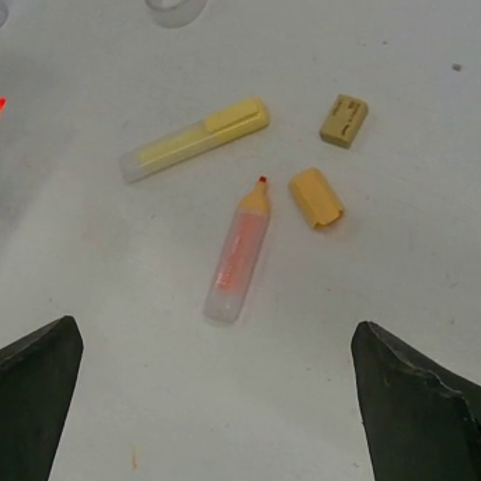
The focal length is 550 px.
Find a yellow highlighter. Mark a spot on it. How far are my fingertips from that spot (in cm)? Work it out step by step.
Where the fingertips would meet: pixel (215, 333), depth ≈ 14.9 cm
Yellow highlighter: pixel (246, 117), depth ≈ 39.5 cm
Ahead = object depth - fingertip depth = 39.5 - 14.9 = 24.6 cm
Right of the fingertips ≈ 1.1 cm
Down from the fingertips ≈ -12.8 cm
Straight-line distance = √(ahead² + right² + down²) = √(24.6² + 1.1² + (-12.8)²) = 27.8 cm
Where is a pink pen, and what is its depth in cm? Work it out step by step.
Location: (243, 243)
Edge pixels: (218, 320), (264, 178)
Apparent size = √((264 - 218)² + (320 - 178)²) = 149 px
Real size ≈ 10.3 cm
Depth = focal length × real size / apparent size = 550 × 10.3 / 149 = 38.0 cm
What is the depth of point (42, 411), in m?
0.122
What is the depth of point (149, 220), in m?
0.409
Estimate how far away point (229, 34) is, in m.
0.444
